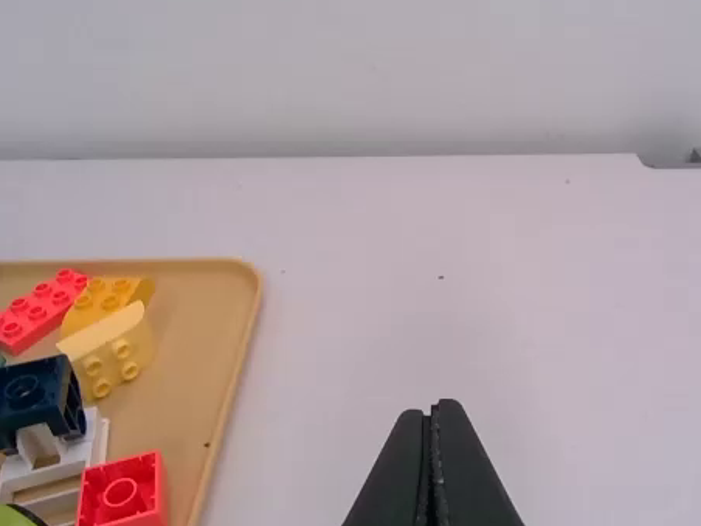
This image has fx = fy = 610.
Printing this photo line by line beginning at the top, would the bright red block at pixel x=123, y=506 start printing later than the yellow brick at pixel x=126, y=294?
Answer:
yes
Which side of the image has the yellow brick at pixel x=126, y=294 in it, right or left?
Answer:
left
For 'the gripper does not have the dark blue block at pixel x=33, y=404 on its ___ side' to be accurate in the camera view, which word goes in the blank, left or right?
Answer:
right
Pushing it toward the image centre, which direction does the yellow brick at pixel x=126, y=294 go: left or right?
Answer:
right
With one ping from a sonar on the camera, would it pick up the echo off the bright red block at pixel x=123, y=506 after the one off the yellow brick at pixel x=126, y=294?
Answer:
no
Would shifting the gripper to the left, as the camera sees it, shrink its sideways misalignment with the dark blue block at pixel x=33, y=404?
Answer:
yes
